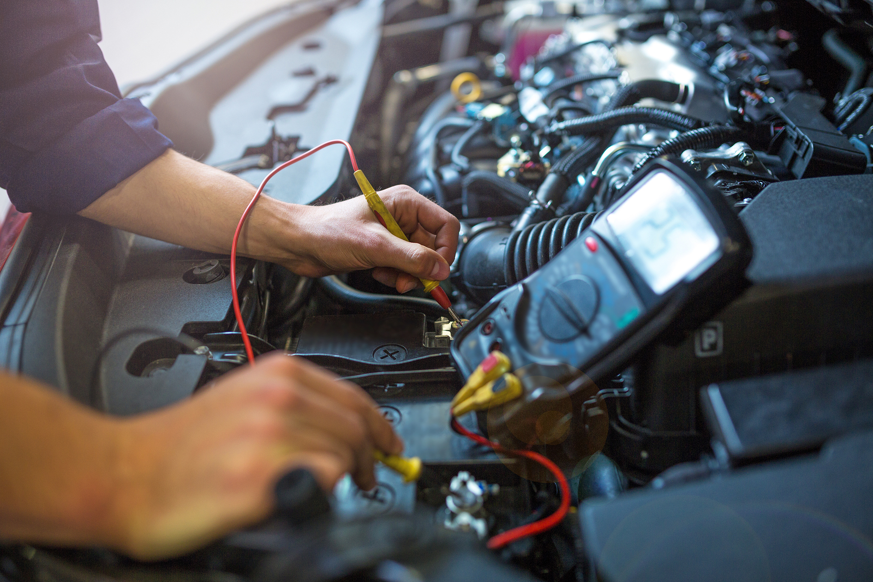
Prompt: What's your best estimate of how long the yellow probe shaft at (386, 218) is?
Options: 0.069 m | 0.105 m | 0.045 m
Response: 0.105 m

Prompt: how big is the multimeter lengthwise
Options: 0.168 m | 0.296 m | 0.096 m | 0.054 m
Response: 0.168 m

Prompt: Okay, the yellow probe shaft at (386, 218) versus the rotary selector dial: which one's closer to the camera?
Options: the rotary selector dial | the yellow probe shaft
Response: the rotary selector dial

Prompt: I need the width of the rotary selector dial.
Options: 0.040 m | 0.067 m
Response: 0.040 m

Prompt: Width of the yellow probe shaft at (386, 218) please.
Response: 0.009 m

